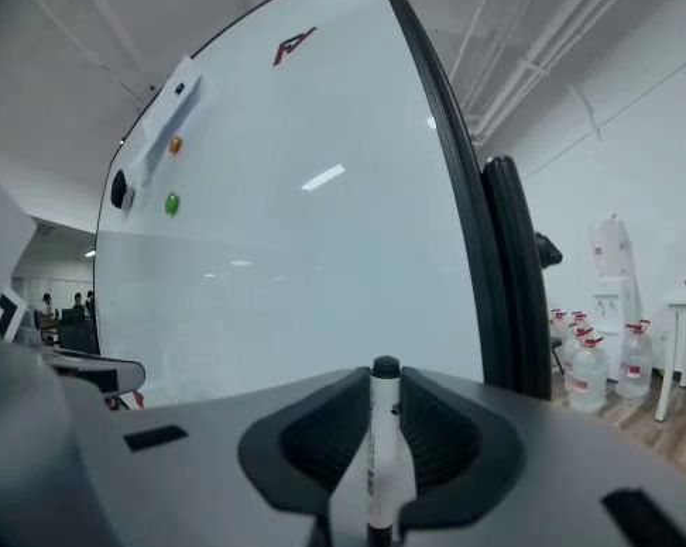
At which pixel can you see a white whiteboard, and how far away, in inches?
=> (x=283, y=271), 7 inches
